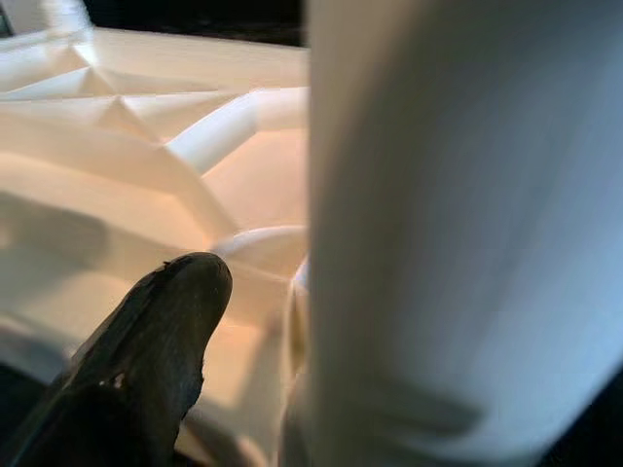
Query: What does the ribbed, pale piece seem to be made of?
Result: Molded plastic
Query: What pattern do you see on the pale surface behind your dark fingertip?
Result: It has raised ribs that cross and branch, dividing it into angular sections.
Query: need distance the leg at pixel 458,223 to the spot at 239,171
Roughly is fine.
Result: 7 inches.
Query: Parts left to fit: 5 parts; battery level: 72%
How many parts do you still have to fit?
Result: 5 parts
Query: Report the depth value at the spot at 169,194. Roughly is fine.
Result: 7 inches.
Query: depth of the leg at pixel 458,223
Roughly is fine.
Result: 2 inches.
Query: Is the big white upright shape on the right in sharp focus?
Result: No, it looks blurry and soft.
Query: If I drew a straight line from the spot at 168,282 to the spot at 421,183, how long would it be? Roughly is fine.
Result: 2 inches.
